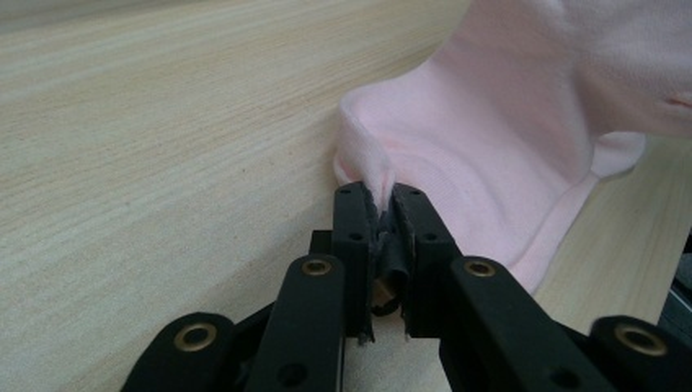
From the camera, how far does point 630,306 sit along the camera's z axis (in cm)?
13.2

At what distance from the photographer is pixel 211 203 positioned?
0.349 ft

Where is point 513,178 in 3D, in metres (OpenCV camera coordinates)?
(0.062, -0.006, 0.130)

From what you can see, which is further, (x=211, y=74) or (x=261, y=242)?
(x=211, y=74)

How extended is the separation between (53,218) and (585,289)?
0.563 ft

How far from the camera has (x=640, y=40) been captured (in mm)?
110

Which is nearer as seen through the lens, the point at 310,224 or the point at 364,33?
the point at 310,224

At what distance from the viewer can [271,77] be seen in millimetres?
140

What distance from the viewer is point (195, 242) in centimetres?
9.9

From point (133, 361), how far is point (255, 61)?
11.2cm

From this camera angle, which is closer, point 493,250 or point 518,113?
point 493,250

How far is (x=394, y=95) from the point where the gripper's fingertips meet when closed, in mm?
48

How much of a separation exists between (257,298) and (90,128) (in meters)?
0.073

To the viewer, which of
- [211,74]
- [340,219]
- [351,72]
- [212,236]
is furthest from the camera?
[351,72]

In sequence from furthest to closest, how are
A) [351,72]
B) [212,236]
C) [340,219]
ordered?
[351,72] → [212,236] → [340,219]

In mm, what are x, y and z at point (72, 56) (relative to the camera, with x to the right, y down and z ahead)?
(-93, -47, 119)

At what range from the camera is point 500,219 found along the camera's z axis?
114 mm

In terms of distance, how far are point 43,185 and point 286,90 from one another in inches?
3.26

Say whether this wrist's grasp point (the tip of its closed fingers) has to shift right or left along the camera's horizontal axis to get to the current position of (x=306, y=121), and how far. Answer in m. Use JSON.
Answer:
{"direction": "left", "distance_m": 0.025}

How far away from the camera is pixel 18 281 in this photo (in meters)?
0.083

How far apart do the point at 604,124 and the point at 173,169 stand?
0.524 feet

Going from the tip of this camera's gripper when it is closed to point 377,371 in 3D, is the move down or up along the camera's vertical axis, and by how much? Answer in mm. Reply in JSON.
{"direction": "down", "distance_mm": 40}

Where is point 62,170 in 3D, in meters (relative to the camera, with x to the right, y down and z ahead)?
(-0.080, -0.007, 0.099)

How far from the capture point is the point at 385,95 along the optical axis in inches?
5.03

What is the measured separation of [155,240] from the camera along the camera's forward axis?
0.315ft

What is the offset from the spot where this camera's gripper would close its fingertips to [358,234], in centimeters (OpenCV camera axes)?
(-0.7, 0.1, -3.8)

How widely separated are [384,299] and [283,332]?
0.108 ft
